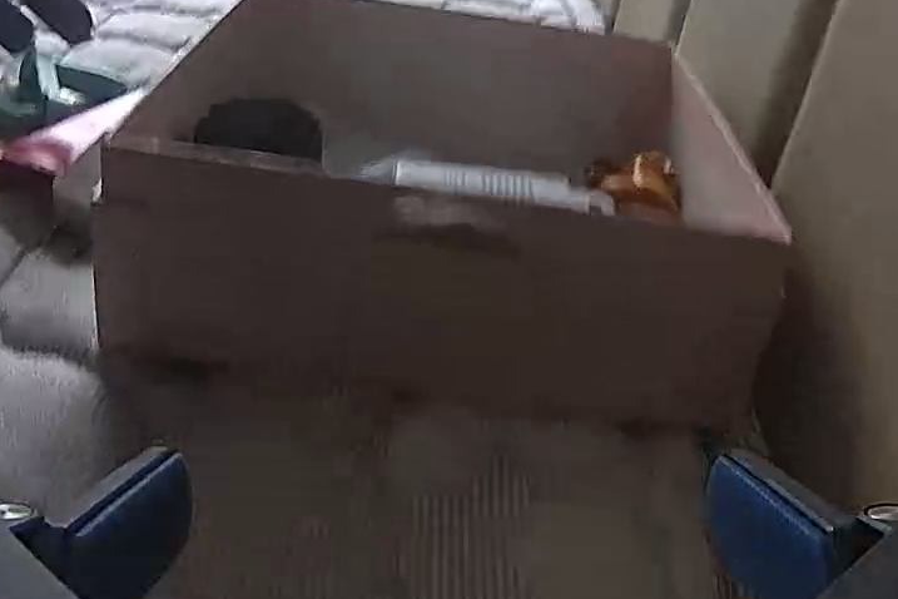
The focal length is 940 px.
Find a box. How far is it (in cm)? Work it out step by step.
Pixel: (302, 272)
Opposite edges: (100, 157), (787, 254)
Apparent span = √((787 − 100)² + (254 − 157)²) = 694 px
Real span ≈ 19.1 cm
Depth = focal length × real span / apparent span = 940 × 19.1 / 694 = 25.9 cm
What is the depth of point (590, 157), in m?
0.442
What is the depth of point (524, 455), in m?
0.260
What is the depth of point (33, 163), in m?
0.338
